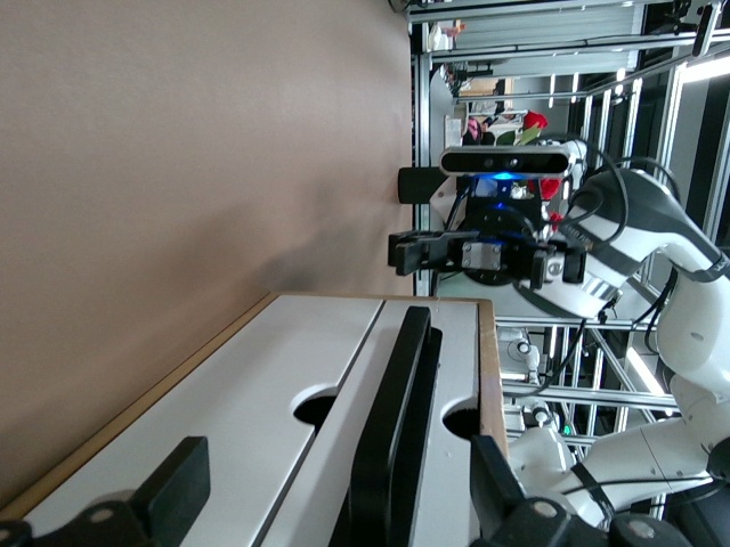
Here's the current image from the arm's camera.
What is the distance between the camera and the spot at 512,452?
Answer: 87 cm
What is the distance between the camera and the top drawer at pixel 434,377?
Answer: 26 cm
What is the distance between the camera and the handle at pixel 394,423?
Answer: 18 cm
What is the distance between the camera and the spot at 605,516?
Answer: 68 cm
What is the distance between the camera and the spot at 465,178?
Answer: 43 cm
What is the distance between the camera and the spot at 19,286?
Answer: 19 cm
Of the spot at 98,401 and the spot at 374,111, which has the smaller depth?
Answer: The spot at 98,401
